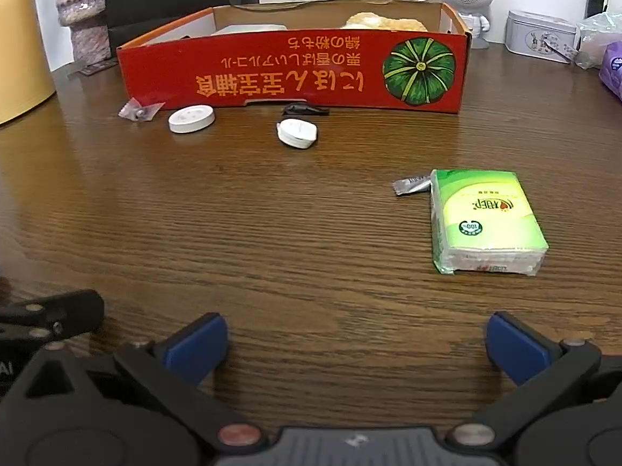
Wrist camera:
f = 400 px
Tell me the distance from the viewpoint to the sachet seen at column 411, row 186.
23.4 cm
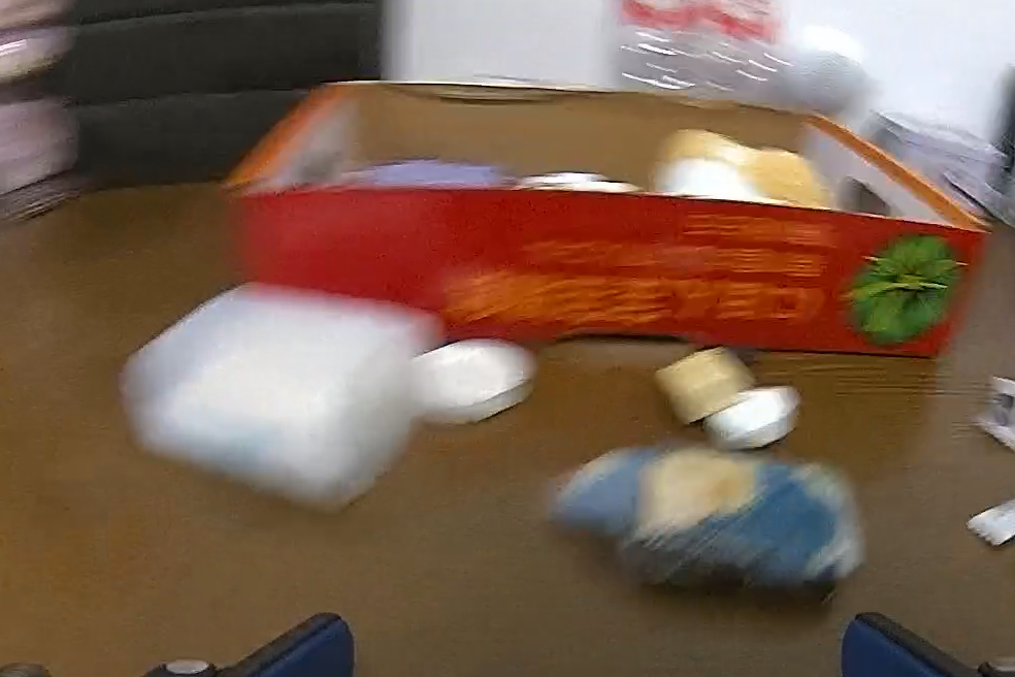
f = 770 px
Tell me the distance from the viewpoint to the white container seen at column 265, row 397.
21.7 cm
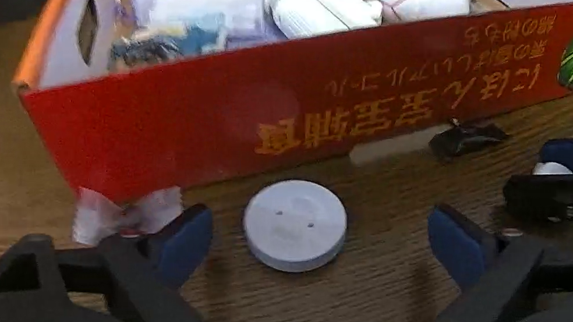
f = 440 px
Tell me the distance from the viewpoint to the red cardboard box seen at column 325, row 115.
18.2 cm
